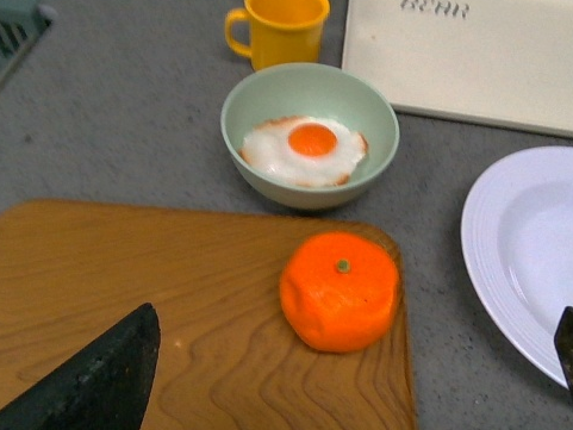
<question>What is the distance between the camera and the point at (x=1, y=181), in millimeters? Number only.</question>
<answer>381</answer>
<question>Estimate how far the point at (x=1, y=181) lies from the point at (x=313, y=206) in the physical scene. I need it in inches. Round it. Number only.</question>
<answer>10</answer>
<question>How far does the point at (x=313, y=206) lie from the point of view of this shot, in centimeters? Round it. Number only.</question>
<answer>35</answer>
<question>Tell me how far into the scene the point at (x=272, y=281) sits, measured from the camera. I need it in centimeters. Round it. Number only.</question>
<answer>33</answer>
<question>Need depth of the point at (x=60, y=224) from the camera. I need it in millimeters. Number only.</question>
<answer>346</answer>
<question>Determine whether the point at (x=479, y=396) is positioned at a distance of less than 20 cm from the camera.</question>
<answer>No</answer>
